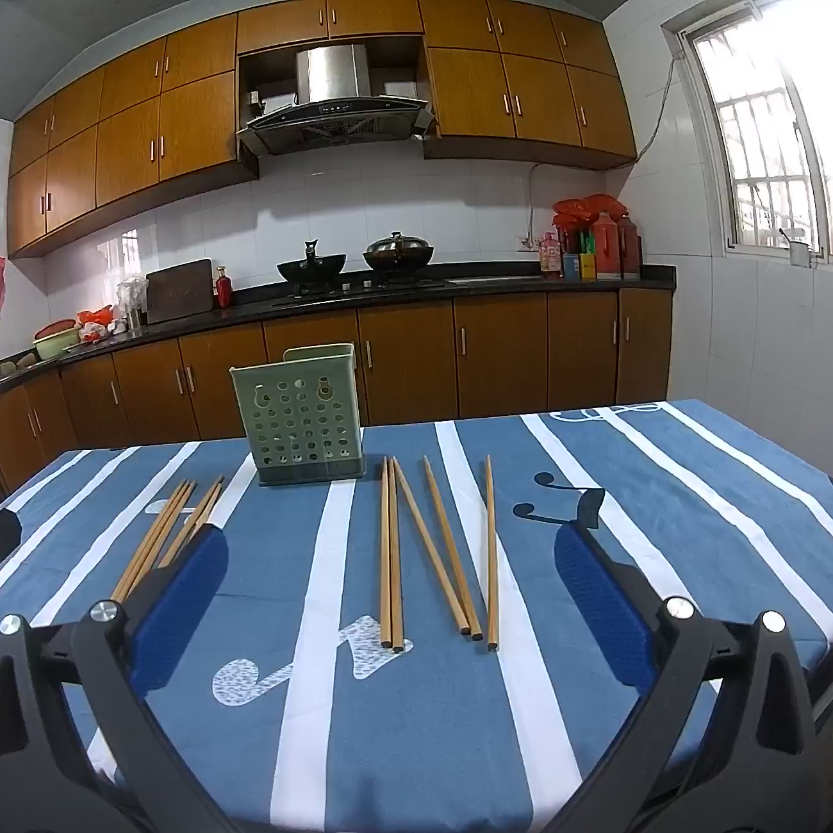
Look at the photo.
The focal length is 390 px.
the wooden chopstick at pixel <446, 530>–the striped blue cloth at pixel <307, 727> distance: 20.5 cm
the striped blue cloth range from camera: 16.7 cm
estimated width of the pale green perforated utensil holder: 12.7 cm
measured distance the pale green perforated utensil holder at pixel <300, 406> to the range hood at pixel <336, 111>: 156.5 cm
